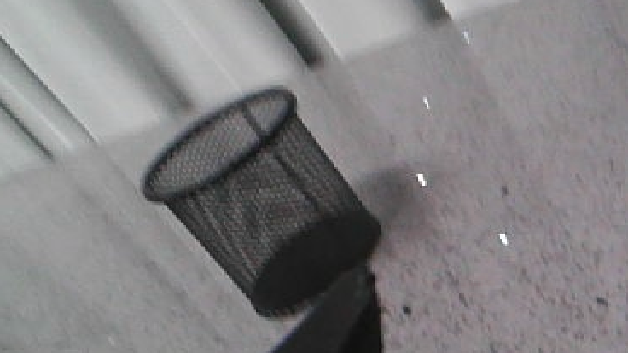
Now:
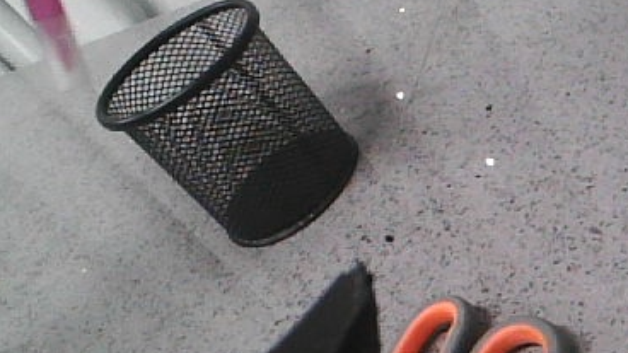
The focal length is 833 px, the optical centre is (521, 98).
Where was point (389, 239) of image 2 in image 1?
[406, 310]
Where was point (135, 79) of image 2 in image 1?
[178, 155]
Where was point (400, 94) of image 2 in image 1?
[420, 177]
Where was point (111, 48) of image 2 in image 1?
[146, 143]
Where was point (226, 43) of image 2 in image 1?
[262, 126]
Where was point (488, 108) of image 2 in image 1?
[503, 189]
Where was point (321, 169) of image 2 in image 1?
[344, 245]
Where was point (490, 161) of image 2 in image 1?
[504, 237]
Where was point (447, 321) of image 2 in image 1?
out of view
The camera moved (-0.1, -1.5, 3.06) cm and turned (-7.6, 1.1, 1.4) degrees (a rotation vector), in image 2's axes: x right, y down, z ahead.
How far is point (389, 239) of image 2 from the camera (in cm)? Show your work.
Match in image 1: (406, 310)
Lens distortion: small
With the camera's turn undone = (406, 310) rotated by (7.6, -1.1, -1.4) degrees = (396, 199)
Parallax in y = 199 − 239 = -40 px
Pixels from centre = 199 − 98 = 101 px
Depth = (focal length × move down − pixels from centre × move ahead) / parallax = (833 × (-1.5) − 101 × 3.06) / (-40) = (-1249.5 − 309.06) / (-40) = -1558.56 / (-40) = 39.0 cm
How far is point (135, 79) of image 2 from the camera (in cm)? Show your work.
Match in image 1: (178, 155)
Lens distortion: small
With the camera's turn undone = (178, 155) rotated by (7.6, -1.1, -1.4) degrees = (160, 53)
Parallax in y = 53 − 79 = -26 px
Pixels from centre = 53 − 98 = -45 px
Depth = (focal length × move down − pixels from centre × move ahead) / parallax = (833 × (-1.5) − (-45) × 3.06) / (-26) = (-1249.5 − (-137.7)) / (-26) = -1111.8 / (-26) = 42.8 cm
